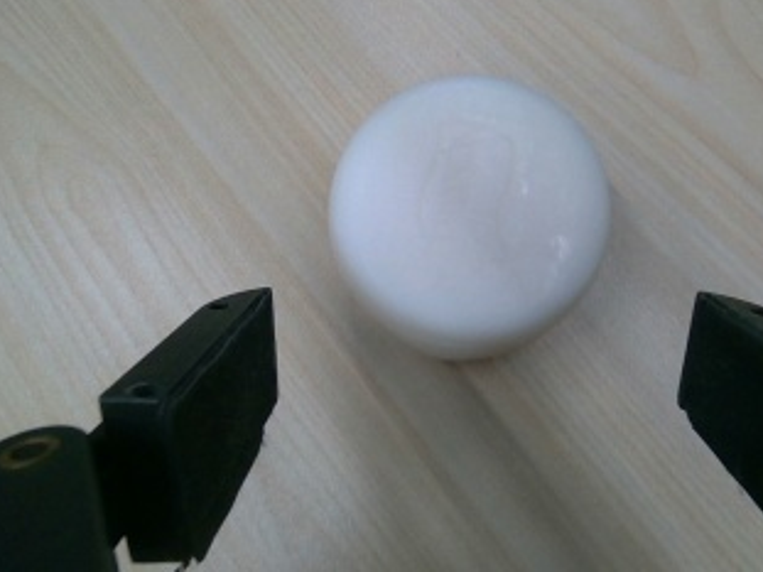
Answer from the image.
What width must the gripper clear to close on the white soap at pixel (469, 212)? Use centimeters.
6.4 cm.
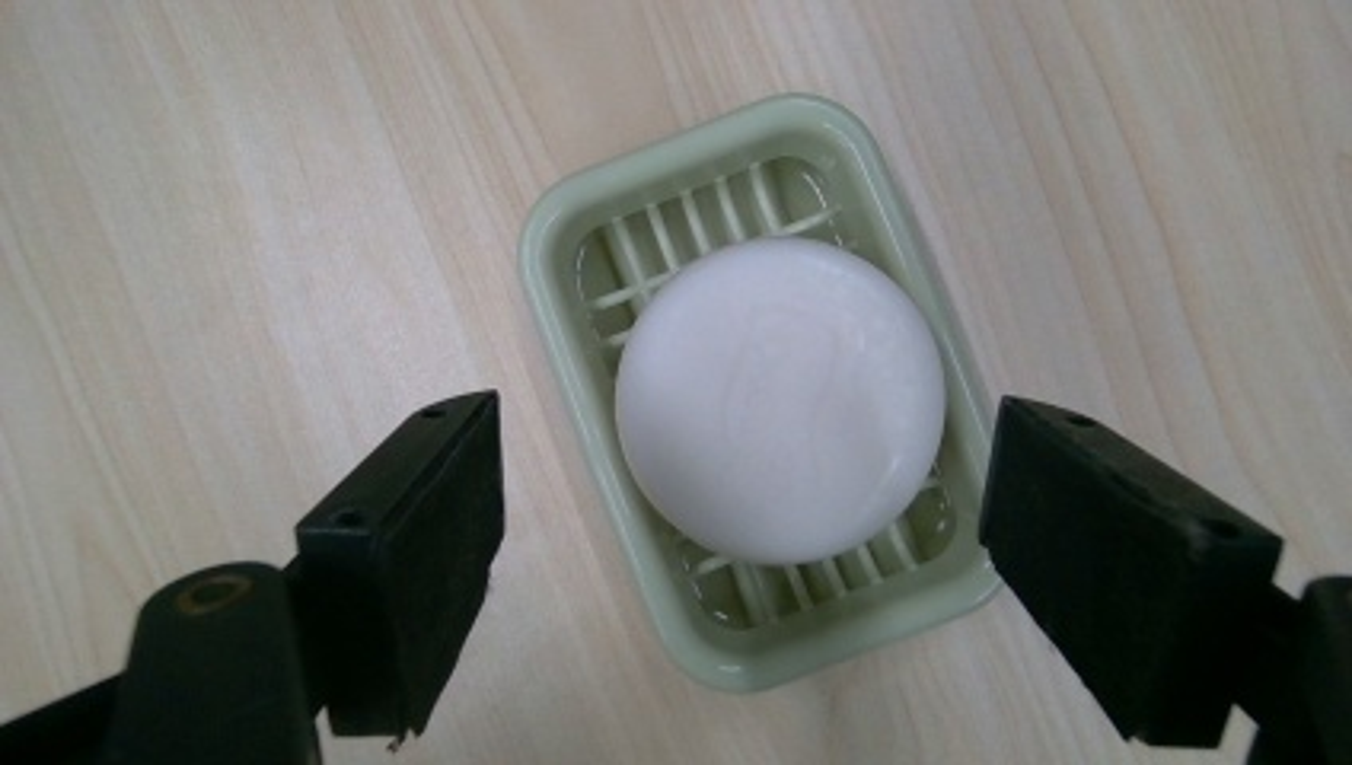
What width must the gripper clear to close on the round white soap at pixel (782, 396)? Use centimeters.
6.4 cm.
